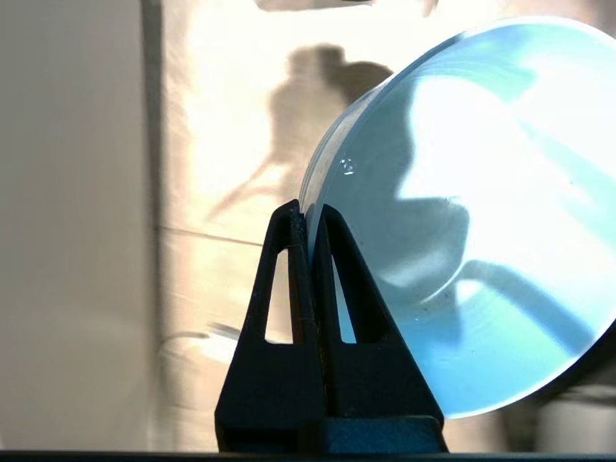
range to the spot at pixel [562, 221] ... 18.9 centimeters
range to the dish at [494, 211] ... 19.8 centimeters
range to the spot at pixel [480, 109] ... 17.8 centimeters
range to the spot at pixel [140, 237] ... 55.7 centimeters
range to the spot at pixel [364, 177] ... 18.4 centimeters
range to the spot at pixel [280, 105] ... 61.5 centimeters
